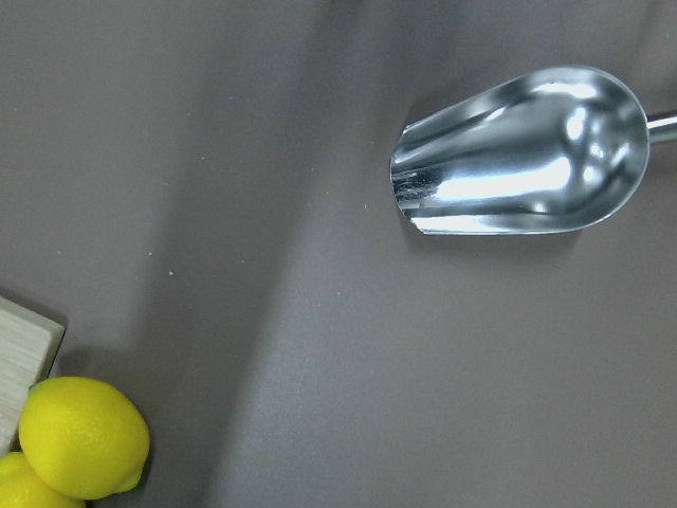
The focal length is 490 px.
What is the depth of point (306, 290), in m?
0.346
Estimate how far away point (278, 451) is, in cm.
35.9
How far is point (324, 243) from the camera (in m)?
0.342
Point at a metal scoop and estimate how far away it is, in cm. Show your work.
Position in the image: (542, 153)
Edge pixels: (396, 150), (648, 150)
Size in pixels = 648 - 396 = 252 px
Actual size ~ 15.0 cm
Distance = focal length * actual size / size in pixels = 490 * 15.0 / 252 = 29.2 cm
